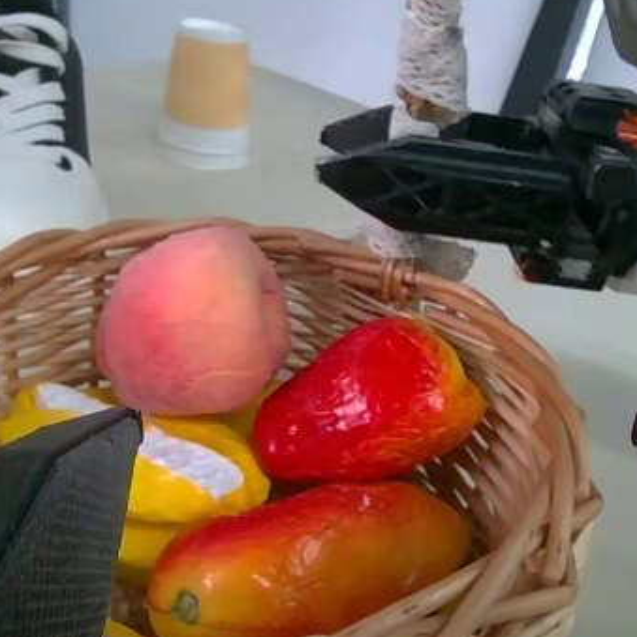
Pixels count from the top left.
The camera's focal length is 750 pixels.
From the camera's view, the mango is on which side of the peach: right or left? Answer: Right
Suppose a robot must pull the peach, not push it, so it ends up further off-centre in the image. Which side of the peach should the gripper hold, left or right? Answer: Left
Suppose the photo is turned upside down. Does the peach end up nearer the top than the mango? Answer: No
